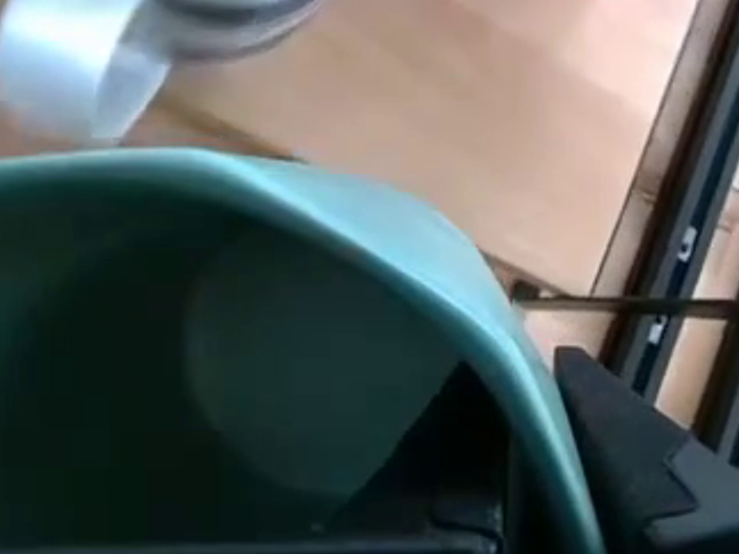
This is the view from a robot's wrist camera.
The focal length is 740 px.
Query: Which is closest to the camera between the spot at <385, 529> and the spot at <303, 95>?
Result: the spot at <385, 529>
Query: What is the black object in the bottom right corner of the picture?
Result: A gripper finger
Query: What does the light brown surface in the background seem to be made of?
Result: Wood
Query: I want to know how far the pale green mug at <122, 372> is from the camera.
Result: roughly 5.4 inches
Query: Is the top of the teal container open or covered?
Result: The top of the teal container is open.
